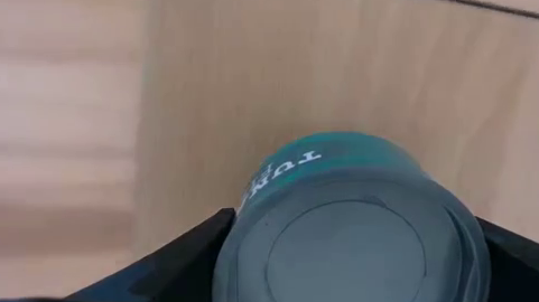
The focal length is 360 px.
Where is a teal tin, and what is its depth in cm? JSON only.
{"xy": [351, 280], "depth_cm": 9.4}
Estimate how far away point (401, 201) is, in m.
0.089
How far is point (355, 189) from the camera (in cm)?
8.9
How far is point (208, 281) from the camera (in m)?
0.080
